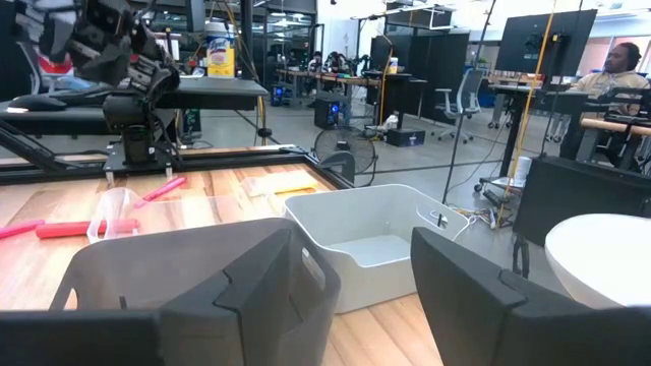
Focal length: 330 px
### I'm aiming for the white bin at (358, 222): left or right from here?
right

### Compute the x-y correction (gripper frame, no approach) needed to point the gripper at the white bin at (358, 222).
right by 0.042 meters, down by 0.162 meters

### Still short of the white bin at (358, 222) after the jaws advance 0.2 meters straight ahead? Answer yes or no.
yes

